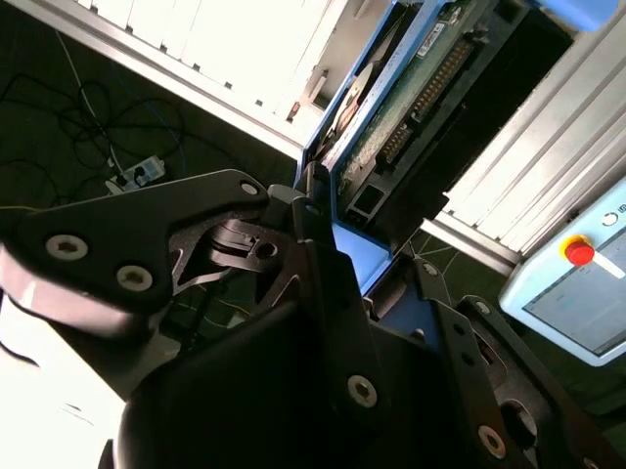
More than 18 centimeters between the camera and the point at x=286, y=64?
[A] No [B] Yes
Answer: B
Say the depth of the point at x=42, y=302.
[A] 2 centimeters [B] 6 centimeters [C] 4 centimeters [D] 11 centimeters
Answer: B
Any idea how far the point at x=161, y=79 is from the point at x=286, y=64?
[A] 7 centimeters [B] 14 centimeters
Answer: B
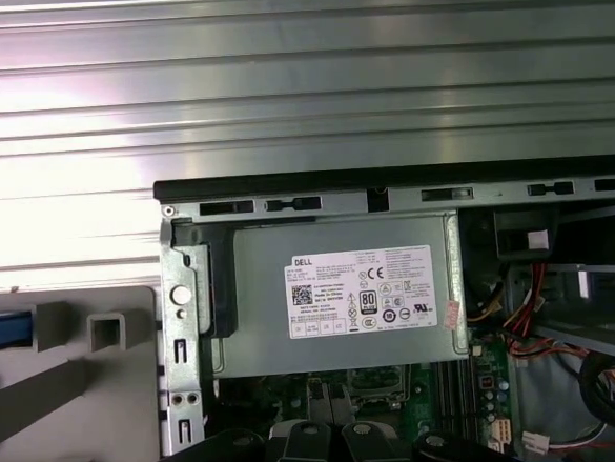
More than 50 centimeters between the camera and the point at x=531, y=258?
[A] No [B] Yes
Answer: A
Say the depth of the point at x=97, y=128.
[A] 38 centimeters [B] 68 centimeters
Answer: A
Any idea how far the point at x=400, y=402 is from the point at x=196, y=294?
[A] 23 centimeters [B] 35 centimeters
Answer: A
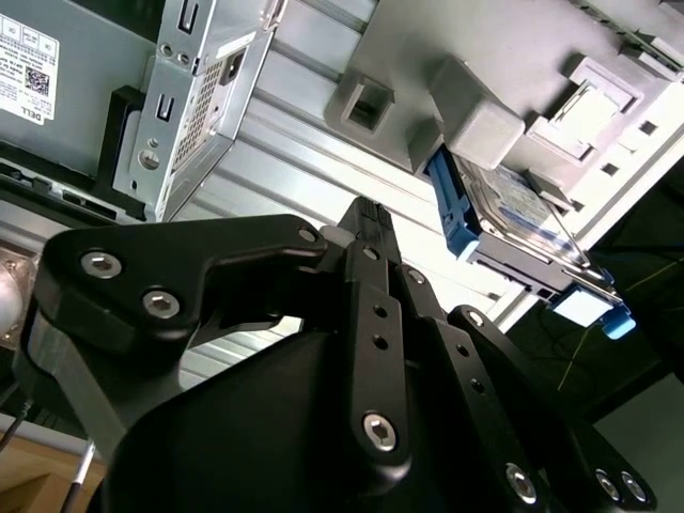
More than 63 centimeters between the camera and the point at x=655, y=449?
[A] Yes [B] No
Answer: A
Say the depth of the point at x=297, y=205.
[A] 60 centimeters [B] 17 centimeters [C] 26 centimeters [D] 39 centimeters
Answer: D
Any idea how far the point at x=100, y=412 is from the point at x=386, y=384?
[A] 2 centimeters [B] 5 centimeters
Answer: B
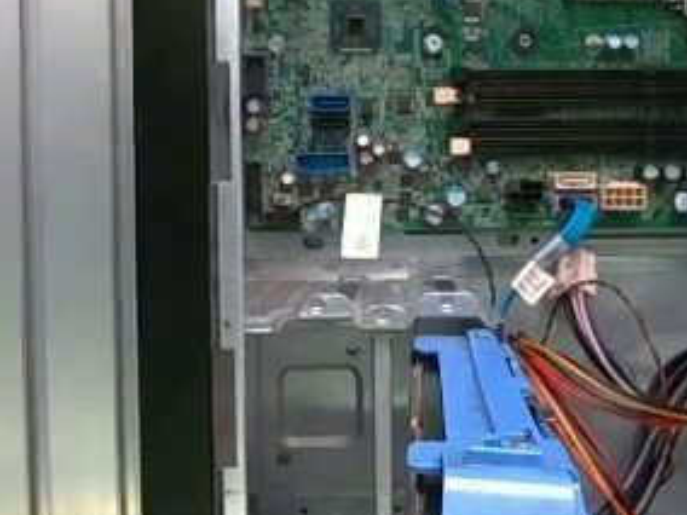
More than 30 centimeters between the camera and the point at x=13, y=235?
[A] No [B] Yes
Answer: B
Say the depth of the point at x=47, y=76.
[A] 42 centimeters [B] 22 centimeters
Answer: A
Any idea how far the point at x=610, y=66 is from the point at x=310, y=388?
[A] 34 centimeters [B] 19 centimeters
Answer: B
